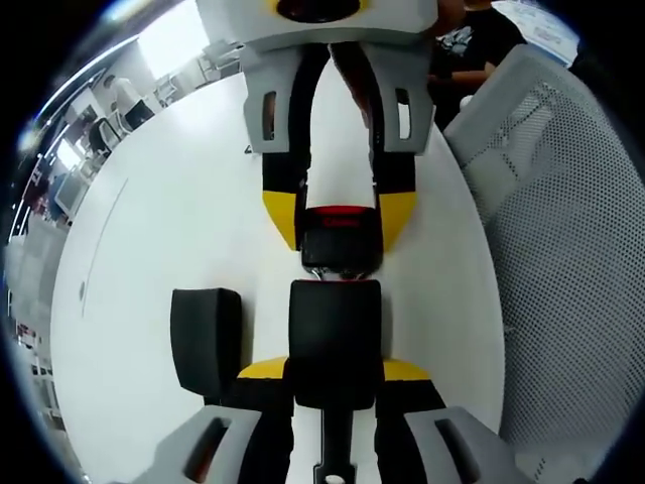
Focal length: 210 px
Under 0.4 m from the camera, the point at x=206, y=225? (Y/N)
Y
Under 0.05 m from the camera, the point at x=337, y=343? (Y/N)
N
Under 0.34 m from the camera, the point at x=230, y=284? (Y/N)
Y
Under 0.044 m from the camera, the point at x=270, y=104? (Y/N)
N
Under 0.081 m from the camera, the point at x=226, y=235? (Y/N)
N
